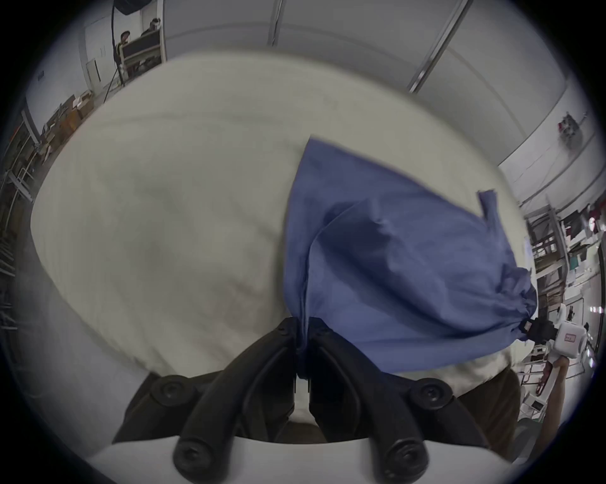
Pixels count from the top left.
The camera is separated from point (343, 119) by 0.259 m.
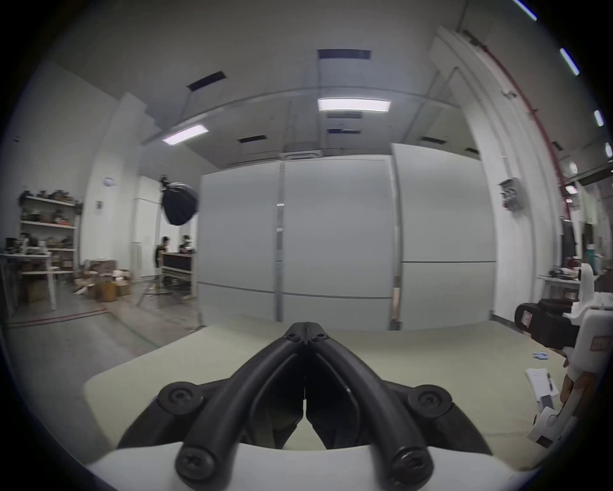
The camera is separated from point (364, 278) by 1.421 m.
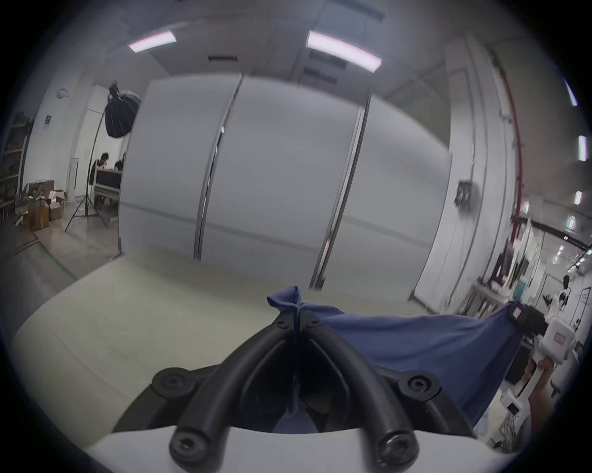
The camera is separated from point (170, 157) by 1.059 m.
